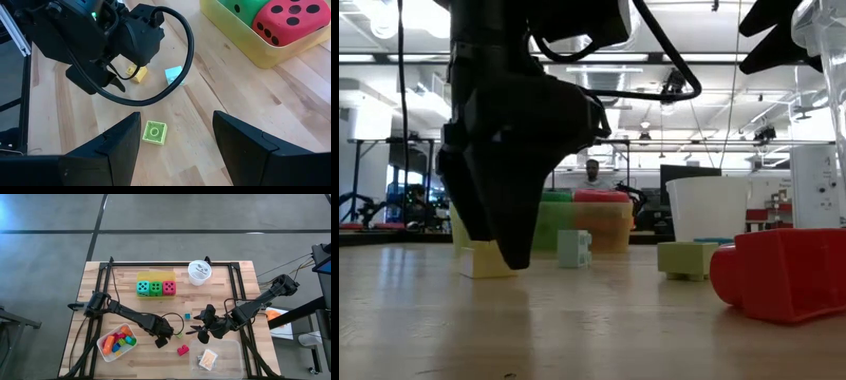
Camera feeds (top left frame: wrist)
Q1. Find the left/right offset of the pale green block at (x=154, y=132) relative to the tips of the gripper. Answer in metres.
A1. Left by 0.03 m.

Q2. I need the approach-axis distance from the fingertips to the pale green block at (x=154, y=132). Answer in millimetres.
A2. 136 mm.

